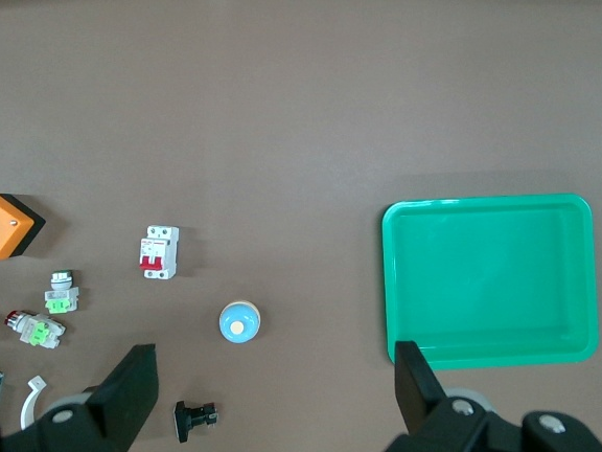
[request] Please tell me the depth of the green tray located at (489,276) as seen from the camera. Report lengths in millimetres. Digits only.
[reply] 655
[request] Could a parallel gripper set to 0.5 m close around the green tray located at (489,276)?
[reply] Yep.
